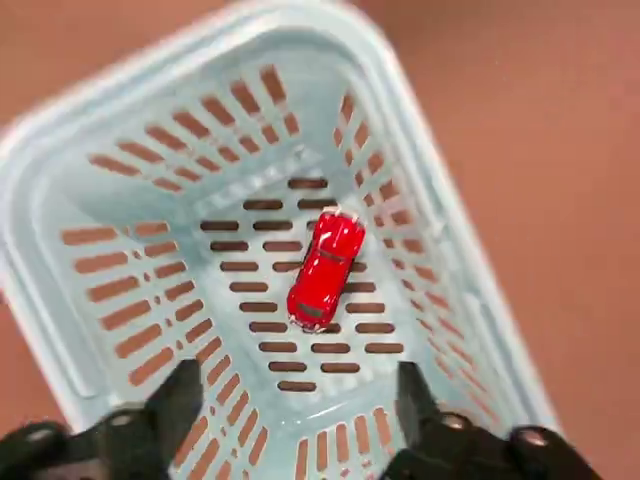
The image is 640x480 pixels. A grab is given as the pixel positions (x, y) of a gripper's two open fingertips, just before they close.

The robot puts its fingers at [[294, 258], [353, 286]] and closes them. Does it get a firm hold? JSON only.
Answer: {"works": true}

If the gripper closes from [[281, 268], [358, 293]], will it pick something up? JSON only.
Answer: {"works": true}

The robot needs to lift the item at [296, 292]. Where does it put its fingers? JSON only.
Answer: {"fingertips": [[291, 262], [353, 287]]}

